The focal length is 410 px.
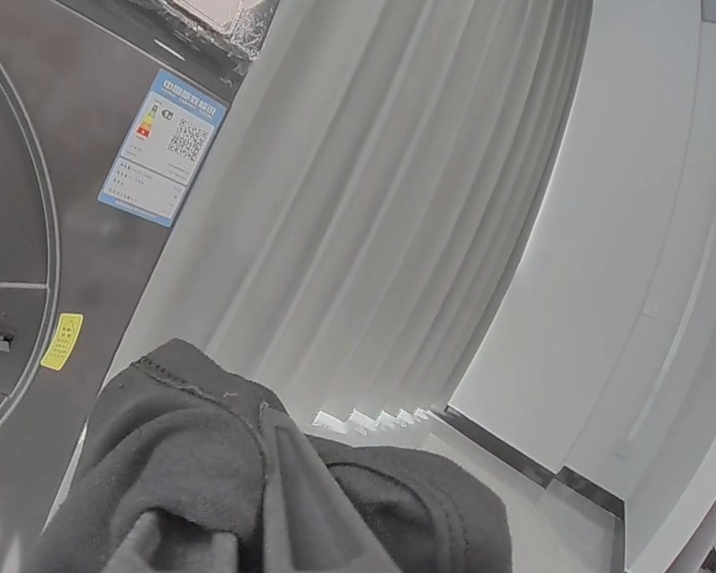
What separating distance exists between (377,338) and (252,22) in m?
1.367

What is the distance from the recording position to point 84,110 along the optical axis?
0.215 meters

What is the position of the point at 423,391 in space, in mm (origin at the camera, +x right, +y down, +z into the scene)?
(341, 531, 2140)

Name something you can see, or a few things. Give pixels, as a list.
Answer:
- cloth (183, 429)

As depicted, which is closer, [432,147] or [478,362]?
[432,147]

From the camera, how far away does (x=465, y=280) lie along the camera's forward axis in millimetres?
1897

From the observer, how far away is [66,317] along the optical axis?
10.52 inches

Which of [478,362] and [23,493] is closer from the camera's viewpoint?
[23,493]

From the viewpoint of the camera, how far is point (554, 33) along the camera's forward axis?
5.646 ft

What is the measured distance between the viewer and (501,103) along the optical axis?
4.986 ft

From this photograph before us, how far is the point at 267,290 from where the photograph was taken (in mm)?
1041

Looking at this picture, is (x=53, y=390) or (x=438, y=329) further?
(x=438, y=329)

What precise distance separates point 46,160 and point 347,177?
2.890ft

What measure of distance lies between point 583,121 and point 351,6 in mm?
1928

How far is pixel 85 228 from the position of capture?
0.251 metres

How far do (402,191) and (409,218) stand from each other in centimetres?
11.6

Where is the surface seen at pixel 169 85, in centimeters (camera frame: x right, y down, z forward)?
(-13.4, -14.5, 25.1)

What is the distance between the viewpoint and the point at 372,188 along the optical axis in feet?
3.799
